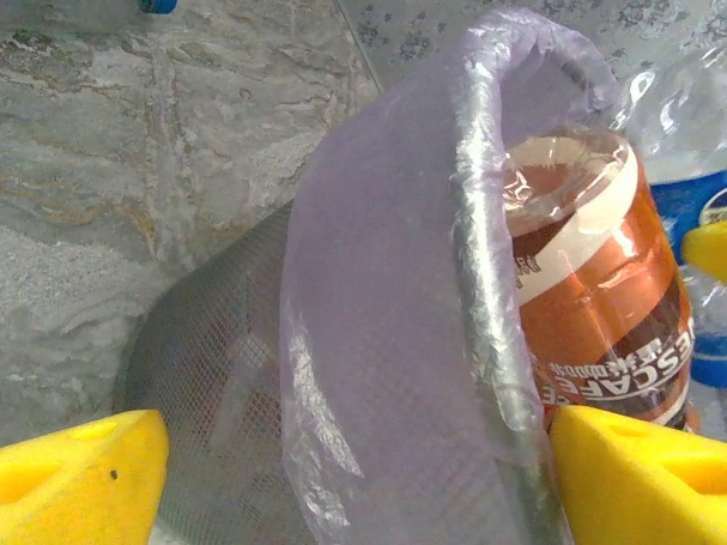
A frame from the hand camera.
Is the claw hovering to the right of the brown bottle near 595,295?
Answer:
no
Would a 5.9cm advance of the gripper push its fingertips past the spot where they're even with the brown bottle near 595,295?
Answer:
yes
